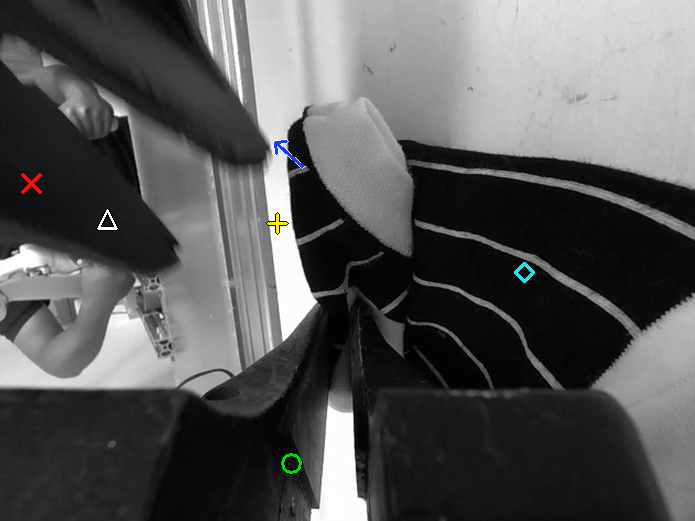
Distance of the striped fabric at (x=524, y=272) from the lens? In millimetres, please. 100
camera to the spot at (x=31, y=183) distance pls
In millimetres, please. 97
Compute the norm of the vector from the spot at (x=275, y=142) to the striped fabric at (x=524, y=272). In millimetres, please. 162
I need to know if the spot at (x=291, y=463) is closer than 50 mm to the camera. no
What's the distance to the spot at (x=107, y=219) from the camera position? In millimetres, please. 106
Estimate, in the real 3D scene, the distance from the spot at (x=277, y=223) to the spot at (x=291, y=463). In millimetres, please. 172
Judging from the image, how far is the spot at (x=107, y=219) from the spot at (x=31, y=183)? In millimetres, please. 17
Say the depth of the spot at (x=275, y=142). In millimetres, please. 226
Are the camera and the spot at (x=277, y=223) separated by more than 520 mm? no
